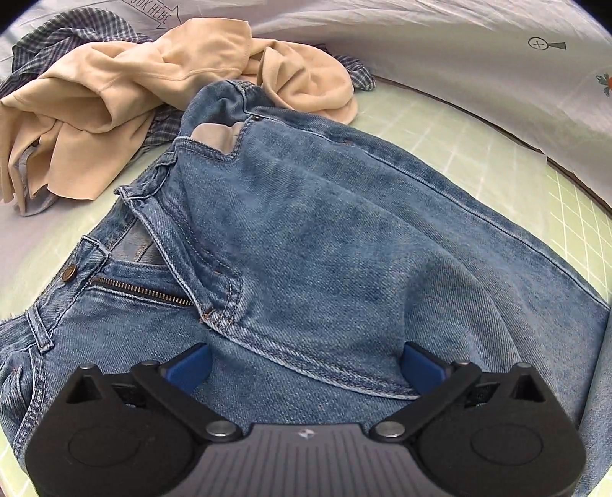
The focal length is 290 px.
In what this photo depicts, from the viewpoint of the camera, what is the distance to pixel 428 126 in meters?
0.290

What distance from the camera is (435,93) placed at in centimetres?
32.7

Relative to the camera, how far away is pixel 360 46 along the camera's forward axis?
32.1cm

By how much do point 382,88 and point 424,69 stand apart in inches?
2.89

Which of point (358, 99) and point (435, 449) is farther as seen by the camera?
point (358, 99)

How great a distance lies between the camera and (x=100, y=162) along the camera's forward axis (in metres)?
0.219

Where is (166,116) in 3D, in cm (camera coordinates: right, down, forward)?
(-15.2, -16.8, 25.5)

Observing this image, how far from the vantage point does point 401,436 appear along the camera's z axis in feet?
0.176

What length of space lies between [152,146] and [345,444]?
325 millimetres

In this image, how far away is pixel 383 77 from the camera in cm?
35.1

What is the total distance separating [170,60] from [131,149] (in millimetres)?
103

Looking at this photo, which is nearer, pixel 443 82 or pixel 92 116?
pixel 92 116

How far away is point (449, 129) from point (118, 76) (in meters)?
0.372

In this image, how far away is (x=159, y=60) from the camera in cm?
19.8

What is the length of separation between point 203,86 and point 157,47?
0.079 m

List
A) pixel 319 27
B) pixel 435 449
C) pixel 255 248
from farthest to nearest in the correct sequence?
1. pixel 319 27
2. pixel 255 248
3. pixel 435 449

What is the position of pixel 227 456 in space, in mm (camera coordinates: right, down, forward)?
(-16, 39, 48)

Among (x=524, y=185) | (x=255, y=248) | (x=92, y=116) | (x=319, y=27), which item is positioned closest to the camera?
(x=255, y=248)

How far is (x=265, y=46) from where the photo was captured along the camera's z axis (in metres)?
0.251

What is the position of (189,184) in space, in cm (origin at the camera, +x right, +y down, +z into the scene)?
(-6.9, -5.1, 15.8)

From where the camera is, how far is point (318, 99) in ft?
0.812

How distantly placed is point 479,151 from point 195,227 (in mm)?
316

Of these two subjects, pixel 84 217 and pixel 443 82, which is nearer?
pixel 84 217
